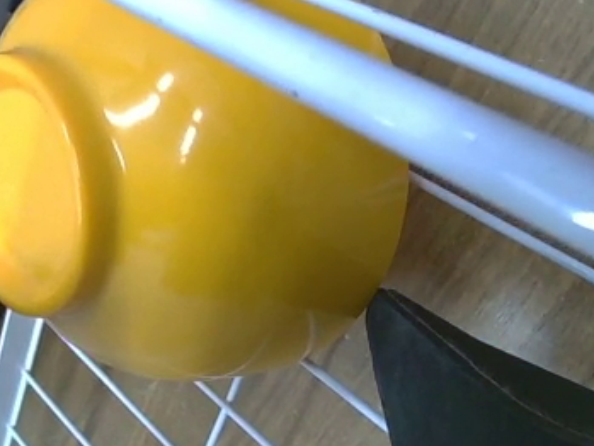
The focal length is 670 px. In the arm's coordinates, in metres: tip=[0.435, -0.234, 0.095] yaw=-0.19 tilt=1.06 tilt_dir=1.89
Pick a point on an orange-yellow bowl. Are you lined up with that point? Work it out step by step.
Orange-yellow bowl: pixel (205, 164)
Where the gripper would land if it went straight down: (180, 306)
Gap right in the image ~ 0.026 m
Gap up in the image ~ 0.029 m
Image right, in the arm's axes = (cos(yaw), sin(yaw)) = (cos(-0.19), sin(-0.19)) = (0.982, -0.189)
Image up, in the arm's axes = (-sin(yaw), cos(yaw)) = (0.189, 0.982)
Move = gap right * image right + gap up * image up = 0.026 * (0.982, -0.189) + 0.029 * (0.189, 0.982) = (0.031, 0.024) m
Goal = tip + move = (0.435, -0.234) + (0.031, 0.024) = (0.466, -0.210) m
Length of the move = sqrt(0.031**2 + 0.024**2) = 0.039 m
Lined up (within 0.02 m)? 0.039 >= 0.02, so no
